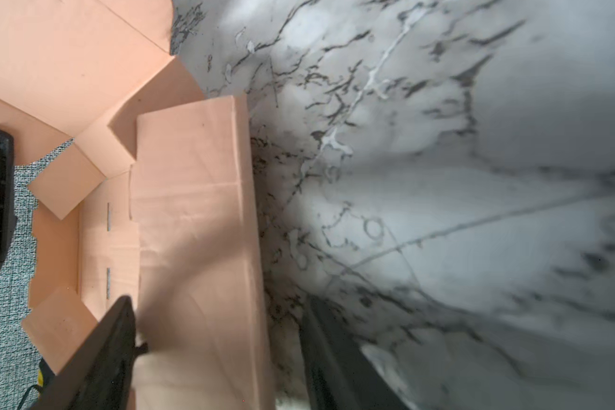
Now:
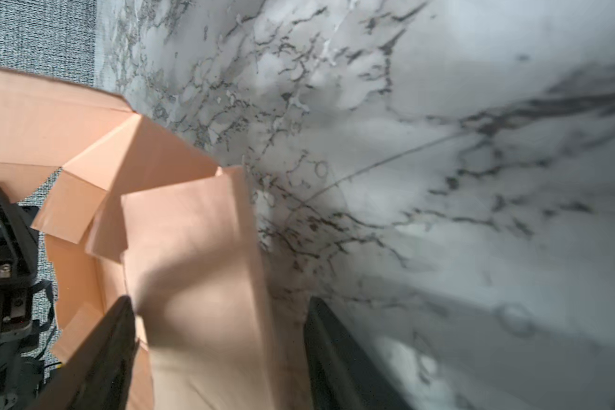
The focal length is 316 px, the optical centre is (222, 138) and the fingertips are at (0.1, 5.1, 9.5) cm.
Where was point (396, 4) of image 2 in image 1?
[475, 24]
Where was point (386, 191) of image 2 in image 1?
[479, 264]
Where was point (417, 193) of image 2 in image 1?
[533, 271]
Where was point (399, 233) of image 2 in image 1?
[507, 325]
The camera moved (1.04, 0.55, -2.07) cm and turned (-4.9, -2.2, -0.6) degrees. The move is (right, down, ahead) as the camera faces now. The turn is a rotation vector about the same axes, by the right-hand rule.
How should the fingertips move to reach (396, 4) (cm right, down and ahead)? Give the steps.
In image 1: (475, 24)
Lens distortion: small
Corrected for the turn = (475, 24) rotated by (4.9, 2.2, 0.6) degrees = (507, -9)
Shift in x = 507 − 396 = 111 px
Pixels from centre = 507 − 222 = 285 px
Depth = (focal length × move right − pixels from centre × move ahead) / shift = (316 × 1.04 − 285 × (-2.07)) / 111 = (328.64 − (-589.95)) / 111 = 918.59 / 111 = 8.3 cm
Right of the camera ≈ 4.6 cm
Down from the camera ≈ -3.3 cm
Offset = (right, down, depth) − fingertips = (4.6, -3.3, 8.3) − (0.1, 5.1, 9.5) = (4.5, -8.4, -1.2) cm
Between the fingers? no
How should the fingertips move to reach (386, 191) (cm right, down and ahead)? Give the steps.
In image 1: (479, 264)
Lens distortion: small
Corrected for the turn = (479, 264) rotated by (4.9, 2.2, 0.6) degrees = (490, 240)
Shift in x = 490 − 386 = 104 px
Pixels from centre = 490 − 222 = 268 px
Depth = (focal length × move right − pixels from centre × move ahead) / shift = (316 × 1.04 − 268 × (-2.07)) / 104 = (328.64 − (-554.76)) / 104 = 883.4 / 104 = 8.5 cm
Right of the camera = (x − centre x) × depth / focal length = (386 − 222) × 8.5 / 316 = 4.4 cm
Down from the camera = (y − centre y) × depth / focal length = (191 − 138) × 8.5 / 316 = 1.4 cm
Offset = (right, down, depth) − fingertips = (4.4, 1.4, 8.5) − (0.1, 5.1, 9.5) = (4.3, -3.7, -1.0) cm
Between the fingers? no
